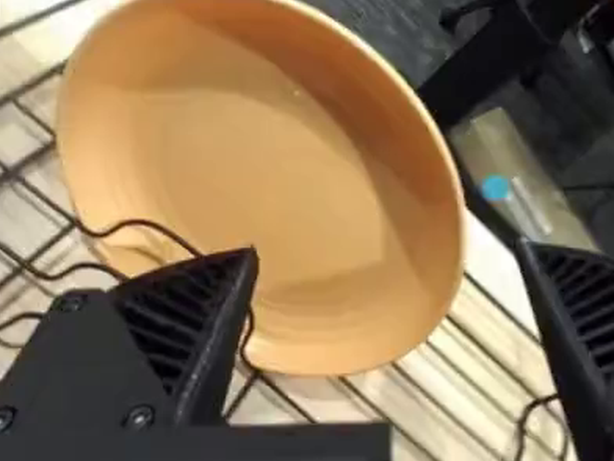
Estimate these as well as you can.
**Question:** Is it the case that the spot at [476, 166] is closer to the camera than the spot at [495, 460]? Format: JSON
**Answer:** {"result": false}

**Question:** Report the depth value at the spot at [21, 105]. In meters, please. No need to be exact. Format: JSON
**Answer:** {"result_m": 0.3}

**Question:** how far away is the spot at [207, 449] from the camera in this shot
In meters, please. No need to be exact. Format: JSON
**Answer:** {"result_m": 0.1}

**Question:** delta depth the spot at [439, 58] vs the spot at [558, 19] (meters)? No need to be exact. Format: JSON
**Answer:** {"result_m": 0.7}

**Question:** For the log: distance between the spot at [476, 166] and the spot at [207, 449] (meters)? No need to be exact. Format: JSON
**Answer:** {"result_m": 1.7}

**Question:** Is the spot at [503, 119] out past 1.2m from the camera? Format: JSON
**Answer:** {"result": true}

